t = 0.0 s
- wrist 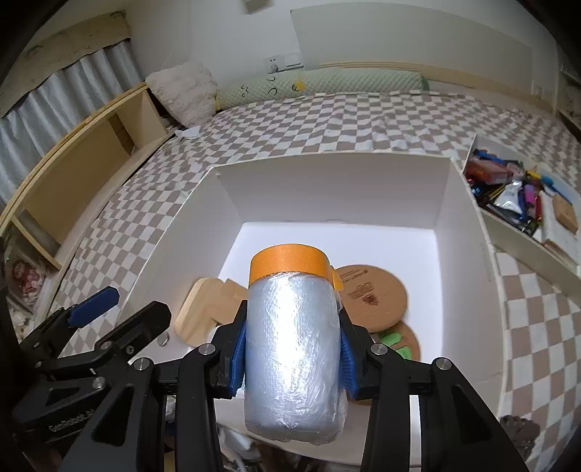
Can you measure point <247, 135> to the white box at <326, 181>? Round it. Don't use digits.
Forty-six centimetres
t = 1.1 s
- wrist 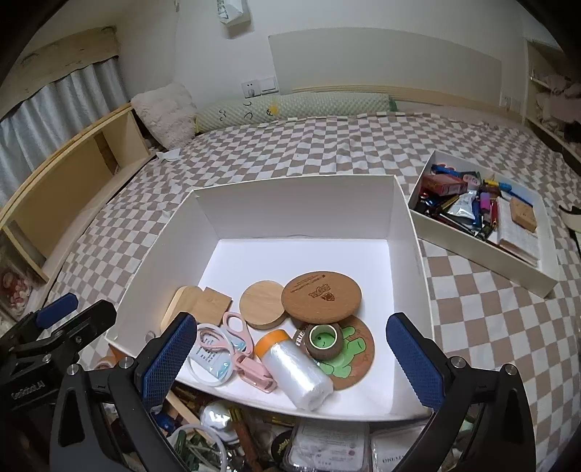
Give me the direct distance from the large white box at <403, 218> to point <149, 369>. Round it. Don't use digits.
Twenty-five centimetres
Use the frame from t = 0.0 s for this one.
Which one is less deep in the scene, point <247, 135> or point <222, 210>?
Point <222, 210>
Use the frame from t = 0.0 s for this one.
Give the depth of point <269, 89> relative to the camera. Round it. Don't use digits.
Seventy-four centimetres
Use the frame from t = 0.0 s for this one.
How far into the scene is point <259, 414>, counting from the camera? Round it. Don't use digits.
Six centimetres
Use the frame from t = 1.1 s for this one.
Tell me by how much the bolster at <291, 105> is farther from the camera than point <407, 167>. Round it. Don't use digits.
Thirty-four centimetres
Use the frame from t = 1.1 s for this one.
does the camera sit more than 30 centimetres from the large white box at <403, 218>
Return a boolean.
False
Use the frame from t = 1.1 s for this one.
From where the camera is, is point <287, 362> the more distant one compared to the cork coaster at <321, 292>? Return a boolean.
False
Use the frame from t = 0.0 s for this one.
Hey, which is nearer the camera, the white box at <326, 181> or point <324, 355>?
Point <324, 355>
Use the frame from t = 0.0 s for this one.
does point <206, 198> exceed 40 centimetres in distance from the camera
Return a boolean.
False
